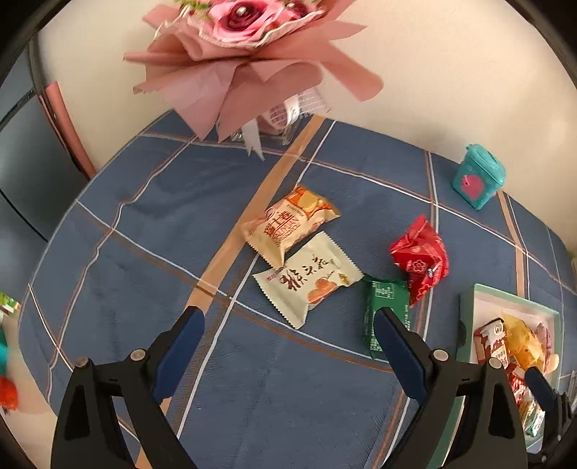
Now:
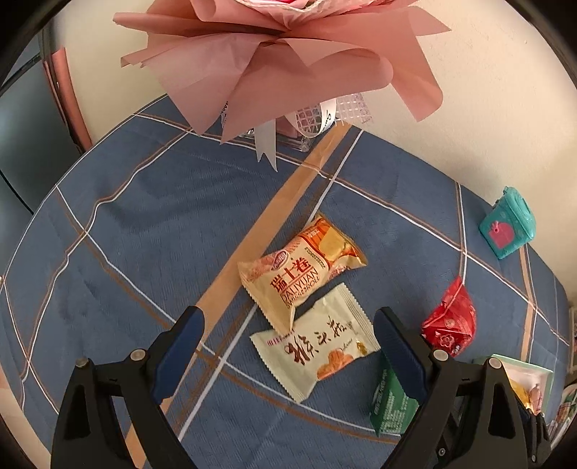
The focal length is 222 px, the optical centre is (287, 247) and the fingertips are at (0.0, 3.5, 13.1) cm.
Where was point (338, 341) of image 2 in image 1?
[322, 272]
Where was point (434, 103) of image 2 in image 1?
[376, 86]
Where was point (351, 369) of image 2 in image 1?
[338, 297]
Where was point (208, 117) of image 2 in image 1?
[207, 125]
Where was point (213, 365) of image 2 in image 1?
[226, 304]
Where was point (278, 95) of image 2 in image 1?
[254, 102]
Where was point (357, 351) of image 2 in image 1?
[340, 280]
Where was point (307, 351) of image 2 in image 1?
[297, 280]
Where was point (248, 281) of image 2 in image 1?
[249, 235]
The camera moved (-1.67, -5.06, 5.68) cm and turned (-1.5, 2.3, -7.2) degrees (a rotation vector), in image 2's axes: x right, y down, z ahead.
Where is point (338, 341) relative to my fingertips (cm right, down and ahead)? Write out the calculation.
Same point in image 1: (322, 272)
Lens distortion: too large to triangulate
Depth ~ 15.7 cm
Right of the camera ~ 3.9 cm
Down from the camera ~ 7.2 cm
From the fingertips = (right, down, depth) - fingertips = (3.9, 7.2, 15.7) - (0.0, 3.5, 13.1) = (3.9, 3.7, 2.6) cm
Between the fingers? no
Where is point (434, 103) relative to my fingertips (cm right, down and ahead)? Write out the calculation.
Same point in image 1: (376, 86)
Lens distortion: too large to triangulate
Depth ~ 14.7 cm
Right of the camera ~ 14.5 cm
Down from the camera ~ -14.2 cm
From the fingertips = (right, down, depth) - fingertips = (14.5, -14.2, 14.7) - (0.0, 3.5, 13.1) = (14.5, -17.7, 1.6) cm
Between the fingers? no
